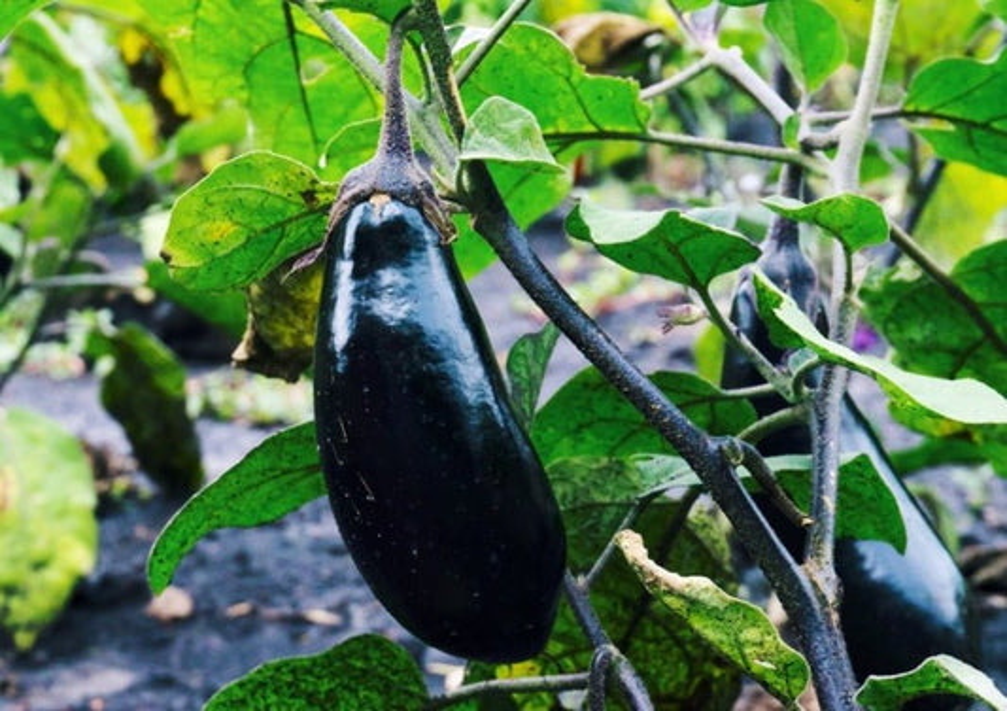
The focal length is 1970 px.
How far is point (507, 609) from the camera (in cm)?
68.6
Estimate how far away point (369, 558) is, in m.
0.683
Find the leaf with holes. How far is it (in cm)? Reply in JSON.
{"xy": [246, 222], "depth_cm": 74.1}
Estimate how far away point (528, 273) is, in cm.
70.5
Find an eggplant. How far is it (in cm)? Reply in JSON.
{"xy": [427, 428], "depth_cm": 66.7}
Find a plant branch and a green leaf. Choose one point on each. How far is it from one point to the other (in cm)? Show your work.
Plant branch: at (692, 144), depth: about 84.5 cm
Green leaf: at (622, 422), depth: about 90.8 cm
Gap in the image plane: about 12.4 cm
Depth gap = 90.8 - 84.5 = 6.3 cm
Distance = sqrt(gap in the image plane^2 + depth gap^2) = sqrt(12.4^2 + 6.3^2) = 13.9 cm
